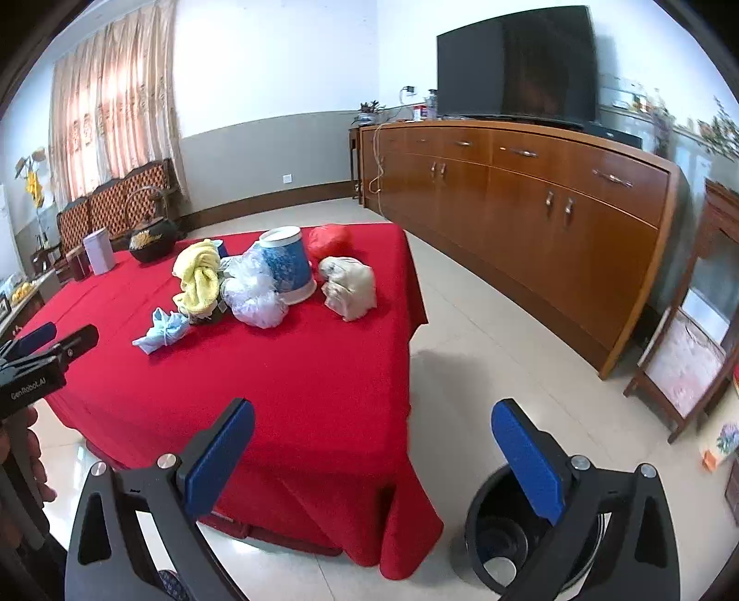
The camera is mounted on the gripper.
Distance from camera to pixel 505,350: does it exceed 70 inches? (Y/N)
N.
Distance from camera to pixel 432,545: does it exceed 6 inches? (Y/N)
Y.
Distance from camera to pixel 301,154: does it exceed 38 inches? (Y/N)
Y.
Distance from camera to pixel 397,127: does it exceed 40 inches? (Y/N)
Y.
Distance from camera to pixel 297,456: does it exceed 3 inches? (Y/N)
Y.
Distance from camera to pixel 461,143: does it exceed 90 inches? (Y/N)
N.
